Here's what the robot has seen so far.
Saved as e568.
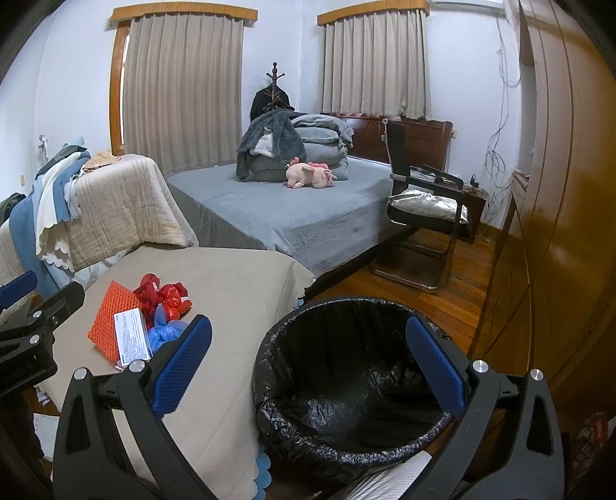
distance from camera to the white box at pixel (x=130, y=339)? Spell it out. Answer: twenty-nine centimetres
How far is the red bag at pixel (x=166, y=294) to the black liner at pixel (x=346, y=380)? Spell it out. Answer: forty-three centimetres
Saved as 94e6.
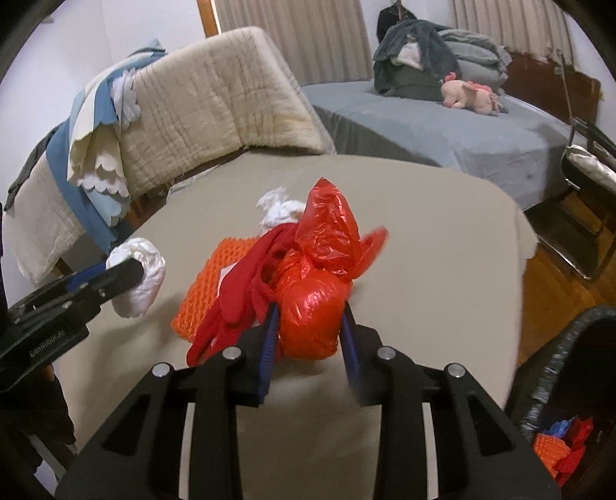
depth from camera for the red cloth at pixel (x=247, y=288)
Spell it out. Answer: sixteen centimetres
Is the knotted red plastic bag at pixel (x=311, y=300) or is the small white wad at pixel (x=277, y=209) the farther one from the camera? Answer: the small white wad
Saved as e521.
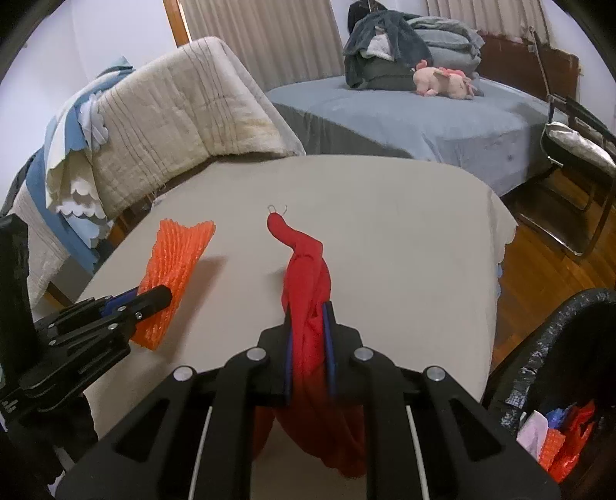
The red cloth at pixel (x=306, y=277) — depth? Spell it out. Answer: twelve centimetres
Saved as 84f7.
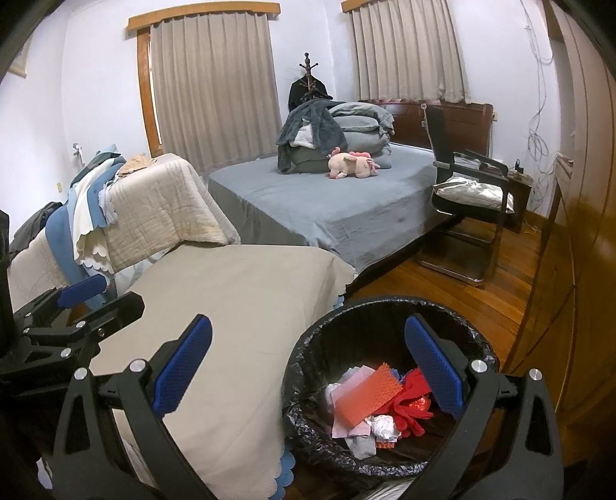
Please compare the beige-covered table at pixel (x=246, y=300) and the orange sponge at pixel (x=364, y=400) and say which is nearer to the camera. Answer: the orange sponge
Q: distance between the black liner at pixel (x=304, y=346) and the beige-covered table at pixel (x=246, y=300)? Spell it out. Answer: nineteen centimetres
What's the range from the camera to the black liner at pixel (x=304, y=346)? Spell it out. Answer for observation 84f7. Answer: thirty-seven centimetres
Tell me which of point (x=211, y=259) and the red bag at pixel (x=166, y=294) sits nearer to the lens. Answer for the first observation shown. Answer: the red bag at pixel (x=166, y=294)
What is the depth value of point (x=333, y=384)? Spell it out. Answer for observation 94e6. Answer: fifteen centimetres
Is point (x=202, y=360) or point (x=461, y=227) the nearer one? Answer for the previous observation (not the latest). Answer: point (x=202, y=360)
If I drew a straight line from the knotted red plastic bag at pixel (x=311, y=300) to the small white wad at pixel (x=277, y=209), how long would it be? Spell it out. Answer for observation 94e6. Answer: fourteen centimetres
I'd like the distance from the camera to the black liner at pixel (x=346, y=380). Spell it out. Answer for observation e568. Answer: forty-six centimetres
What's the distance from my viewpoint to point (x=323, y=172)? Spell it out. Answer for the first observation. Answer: one hundred thirty-eight centimetres
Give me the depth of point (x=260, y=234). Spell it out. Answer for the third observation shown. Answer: twenty-seven centimetres
